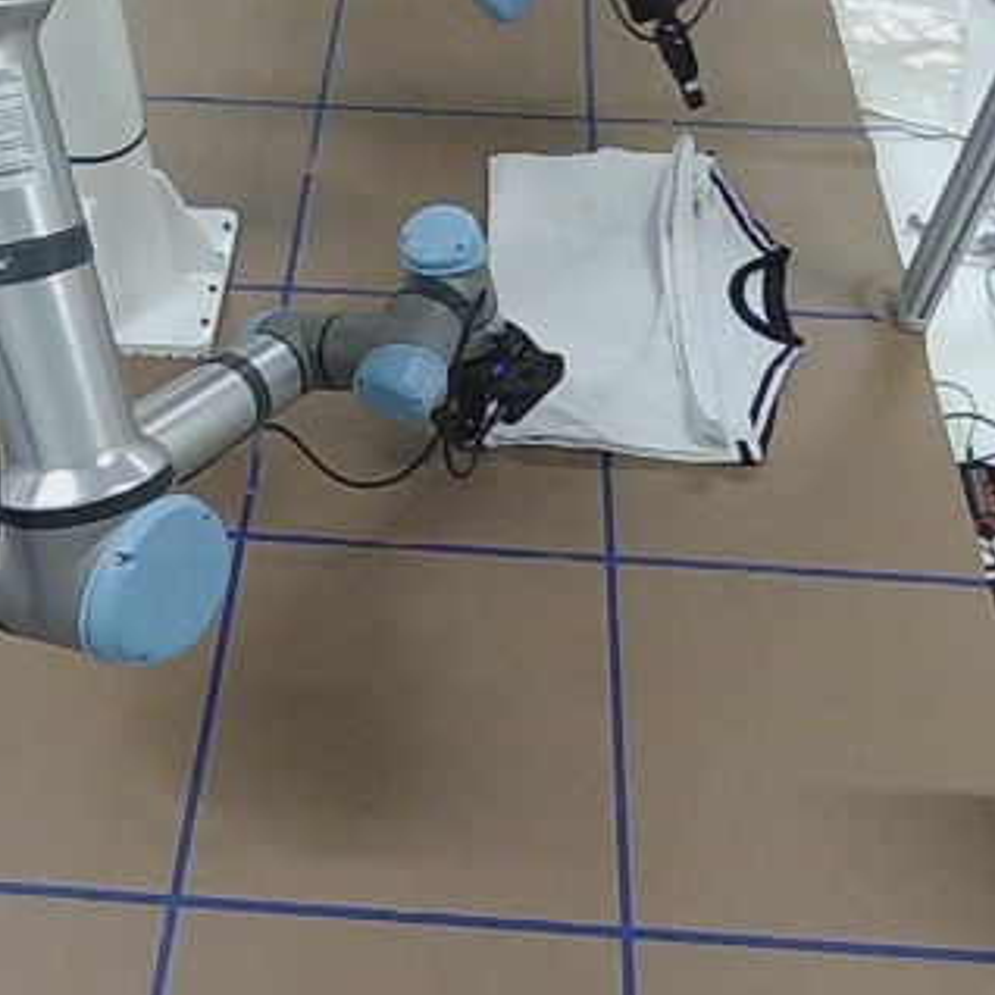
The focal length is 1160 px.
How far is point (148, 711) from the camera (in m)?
1.135
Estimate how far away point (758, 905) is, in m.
1.024
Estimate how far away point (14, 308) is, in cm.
67.0
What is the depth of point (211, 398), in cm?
99.6
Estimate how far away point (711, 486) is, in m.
1.302
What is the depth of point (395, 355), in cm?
101.9
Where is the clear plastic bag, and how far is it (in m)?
(918, 57), 1.969 m
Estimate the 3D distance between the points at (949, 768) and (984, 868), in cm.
9.9
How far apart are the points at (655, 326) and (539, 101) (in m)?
0.509
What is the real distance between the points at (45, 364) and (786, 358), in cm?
100.2
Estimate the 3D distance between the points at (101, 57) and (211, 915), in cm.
86.3
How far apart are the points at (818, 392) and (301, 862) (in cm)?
83.5
